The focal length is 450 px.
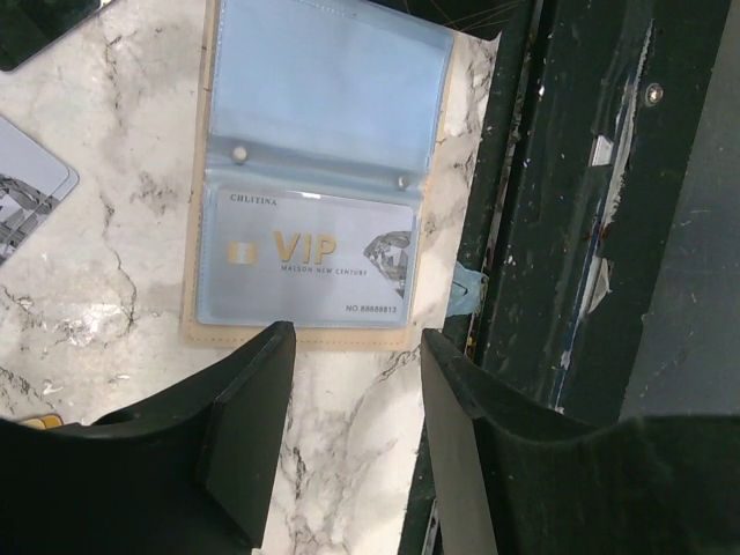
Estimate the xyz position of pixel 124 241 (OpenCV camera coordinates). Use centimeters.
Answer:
(-9.6, -1.6, 17.3)

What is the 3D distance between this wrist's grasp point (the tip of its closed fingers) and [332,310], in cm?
5.3

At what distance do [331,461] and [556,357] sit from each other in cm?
14.9

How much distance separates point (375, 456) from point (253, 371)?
0.527 feet

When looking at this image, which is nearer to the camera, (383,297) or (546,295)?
(383,297)

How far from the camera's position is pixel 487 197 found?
0.247m

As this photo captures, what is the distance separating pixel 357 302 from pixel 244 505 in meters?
0.117

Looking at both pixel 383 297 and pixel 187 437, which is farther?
pixel 383 297

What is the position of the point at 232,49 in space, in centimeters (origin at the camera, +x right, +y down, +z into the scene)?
(-5.2, -8.6, 16.5)

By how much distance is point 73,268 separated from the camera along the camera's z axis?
16.9 cm

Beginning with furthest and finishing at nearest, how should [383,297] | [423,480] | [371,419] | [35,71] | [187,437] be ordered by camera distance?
1. [423,480]
2. [371,419]
3. [383,297]
4. [35,71]
5. [187,437]

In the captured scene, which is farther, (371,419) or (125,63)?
(371,419)

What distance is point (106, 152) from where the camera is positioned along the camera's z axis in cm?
16.4

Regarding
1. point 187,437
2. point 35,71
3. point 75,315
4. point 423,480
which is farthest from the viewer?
point 423,480

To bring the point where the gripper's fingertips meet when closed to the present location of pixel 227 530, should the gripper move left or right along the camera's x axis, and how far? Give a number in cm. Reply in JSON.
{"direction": "left", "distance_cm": 2.1}

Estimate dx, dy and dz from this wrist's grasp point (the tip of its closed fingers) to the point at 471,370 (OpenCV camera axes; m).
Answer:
(0.029, 0.001, -0.046)

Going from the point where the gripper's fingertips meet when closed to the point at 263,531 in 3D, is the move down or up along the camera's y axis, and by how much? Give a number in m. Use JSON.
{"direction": "down", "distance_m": 0.045}

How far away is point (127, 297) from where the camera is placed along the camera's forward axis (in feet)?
0.585

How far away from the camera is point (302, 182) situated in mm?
186

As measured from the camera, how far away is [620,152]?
0.257m

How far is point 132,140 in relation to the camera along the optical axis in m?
0.167

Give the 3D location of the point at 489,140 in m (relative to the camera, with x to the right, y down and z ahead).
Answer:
(0.059, -0.072, 0.229)

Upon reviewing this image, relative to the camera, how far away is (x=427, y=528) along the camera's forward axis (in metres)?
0.272

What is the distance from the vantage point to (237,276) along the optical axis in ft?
0.602

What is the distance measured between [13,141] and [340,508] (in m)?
0.218

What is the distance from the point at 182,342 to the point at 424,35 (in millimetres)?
165

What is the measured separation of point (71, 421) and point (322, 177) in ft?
0.466
